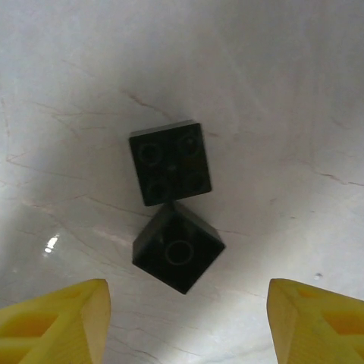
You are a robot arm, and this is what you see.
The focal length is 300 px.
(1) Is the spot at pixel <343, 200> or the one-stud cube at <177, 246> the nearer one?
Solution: the one-stud cube at <177, 246>
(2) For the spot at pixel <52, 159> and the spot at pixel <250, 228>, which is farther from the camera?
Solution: the spot at pixel <250, 228>
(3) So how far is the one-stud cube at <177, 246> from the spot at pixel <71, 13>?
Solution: 11.0 centimeters
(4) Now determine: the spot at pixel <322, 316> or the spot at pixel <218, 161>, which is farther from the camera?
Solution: the spot at pixel <218, 161>
